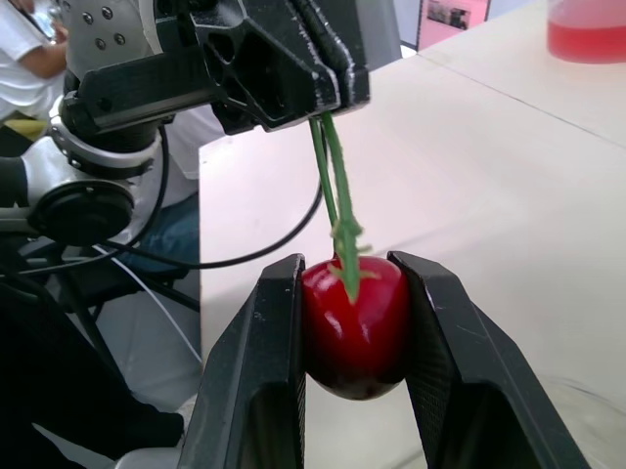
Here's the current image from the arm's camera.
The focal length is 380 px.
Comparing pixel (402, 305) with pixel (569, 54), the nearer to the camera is pixel (402, 305).
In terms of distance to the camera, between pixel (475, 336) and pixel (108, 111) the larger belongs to pixel (108, 111).
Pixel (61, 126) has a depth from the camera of 238 millimeters.
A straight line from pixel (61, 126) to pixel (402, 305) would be 253 millimeters long.
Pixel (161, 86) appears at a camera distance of 124 millimeters.
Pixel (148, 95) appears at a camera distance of 123 millimeters.
